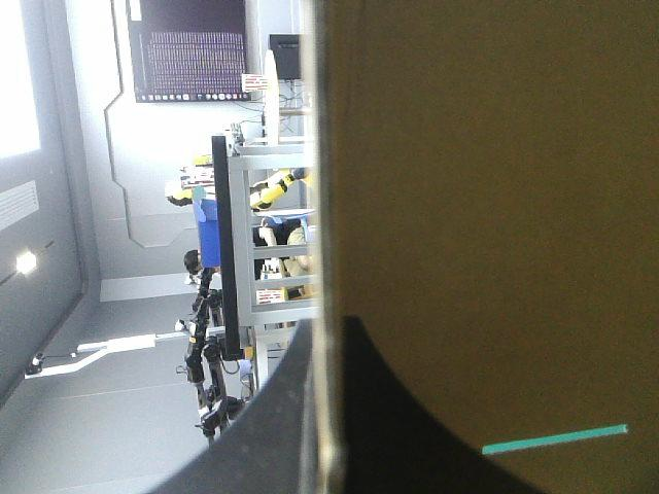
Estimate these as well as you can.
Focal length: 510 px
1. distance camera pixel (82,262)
Approximately 4.12 m.
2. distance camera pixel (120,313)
Approximately 4.18 m.
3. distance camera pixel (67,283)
Approximately 3.96 m.
